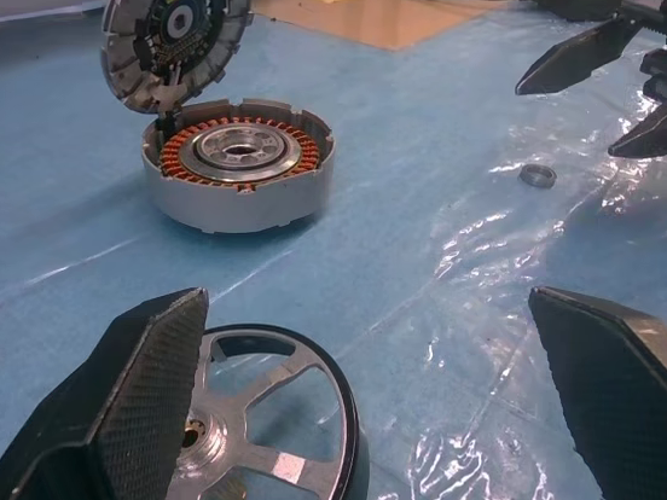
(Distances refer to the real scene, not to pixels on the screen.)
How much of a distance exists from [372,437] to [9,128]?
306 mm

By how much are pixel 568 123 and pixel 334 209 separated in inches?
8.34

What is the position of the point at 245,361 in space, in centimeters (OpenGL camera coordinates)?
(-3.2, -4.1, -17.3)

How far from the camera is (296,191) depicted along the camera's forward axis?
21.5 cm

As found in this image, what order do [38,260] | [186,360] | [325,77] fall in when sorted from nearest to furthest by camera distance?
[186,360]
[38,260]
[325,77]

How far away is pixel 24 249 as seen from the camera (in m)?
0.214

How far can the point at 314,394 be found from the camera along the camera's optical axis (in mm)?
167

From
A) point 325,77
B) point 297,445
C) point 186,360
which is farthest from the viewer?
point 325,77

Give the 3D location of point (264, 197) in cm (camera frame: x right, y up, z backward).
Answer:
(-3.0, 2.3, -20.7)

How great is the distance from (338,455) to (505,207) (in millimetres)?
193

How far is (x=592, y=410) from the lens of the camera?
77mm

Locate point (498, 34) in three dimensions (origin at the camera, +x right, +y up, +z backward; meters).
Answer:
(0.181, 0.237, -0.531)

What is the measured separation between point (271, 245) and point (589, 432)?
16.8 centimetres

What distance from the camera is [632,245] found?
0.247 m

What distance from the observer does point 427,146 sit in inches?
12.35

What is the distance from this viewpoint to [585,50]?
0.281 m

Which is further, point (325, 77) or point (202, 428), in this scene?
point (325, 77)

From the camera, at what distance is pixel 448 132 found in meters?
0.331

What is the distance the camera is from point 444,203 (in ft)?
0.863

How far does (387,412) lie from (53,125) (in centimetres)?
28.9

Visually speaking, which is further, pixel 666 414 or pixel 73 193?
pixel 73 193

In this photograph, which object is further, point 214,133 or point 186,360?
point 214,133
